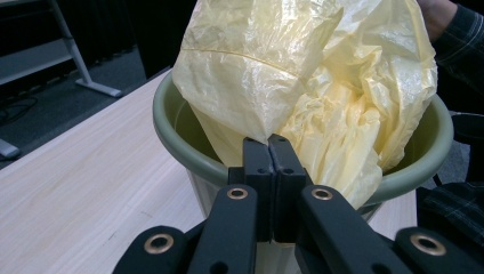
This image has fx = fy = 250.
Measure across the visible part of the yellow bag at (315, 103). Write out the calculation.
True size ≈ 12.6 cm
Edges: (190, 103), (428, 103)
Apparent size = 428 - 190 = 238 px
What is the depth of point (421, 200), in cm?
46.1
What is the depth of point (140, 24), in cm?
160.1
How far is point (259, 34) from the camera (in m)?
0.115
